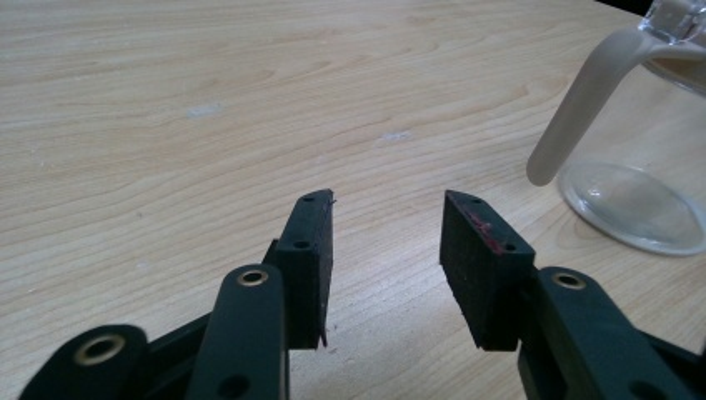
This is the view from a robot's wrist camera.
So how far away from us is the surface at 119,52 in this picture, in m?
Depth: 0.285 m.
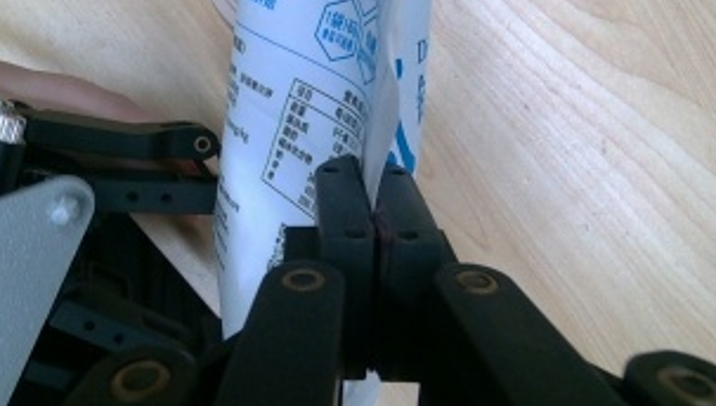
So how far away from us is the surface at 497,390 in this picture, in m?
Depth: 0.057 m.
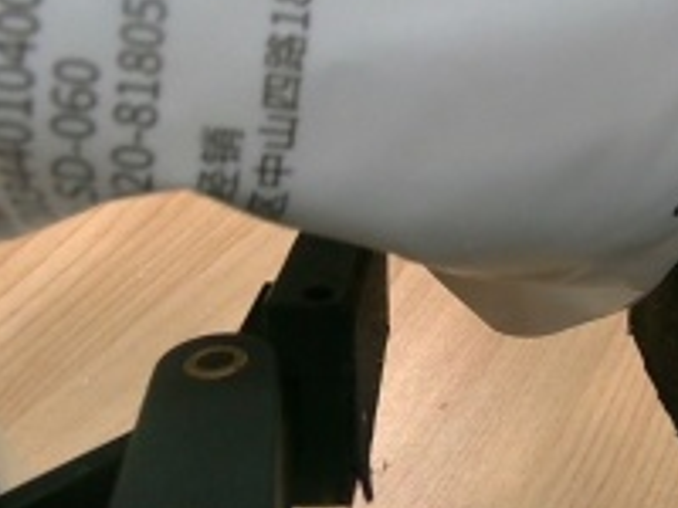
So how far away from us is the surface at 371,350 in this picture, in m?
Depth: 0.083 m.
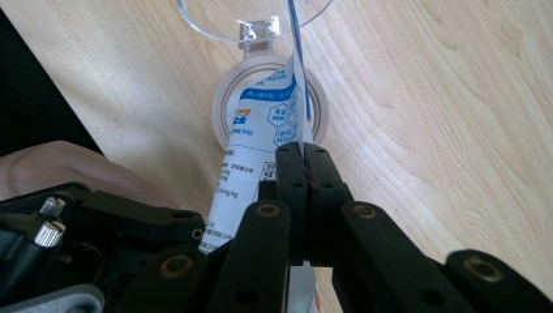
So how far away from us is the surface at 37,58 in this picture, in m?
Depth: 0.257 m.
